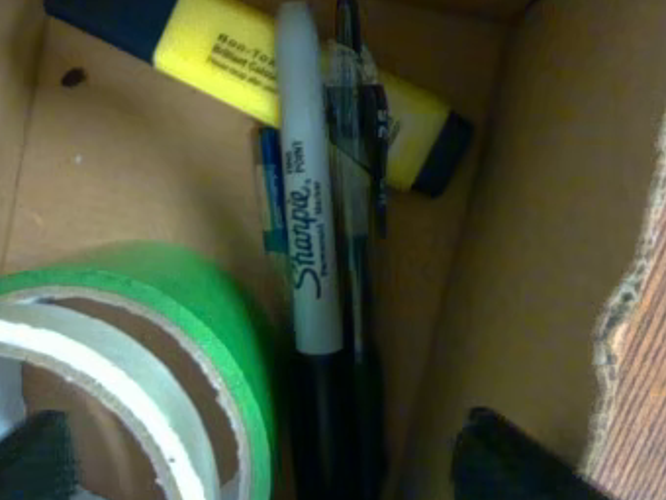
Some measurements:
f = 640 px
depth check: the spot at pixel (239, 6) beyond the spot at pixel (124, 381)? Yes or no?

Yes.

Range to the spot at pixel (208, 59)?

I'd say 16.8 centimetres.

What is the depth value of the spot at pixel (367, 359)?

About 16.9 centimetres.

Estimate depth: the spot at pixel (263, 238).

18.3 centimetres from the camera.

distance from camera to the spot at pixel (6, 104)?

Its depth is about 16.9 centimetres.

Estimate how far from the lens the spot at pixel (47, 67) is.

The camera is 17.9 centimetres from the spot at pixel (47, 67).

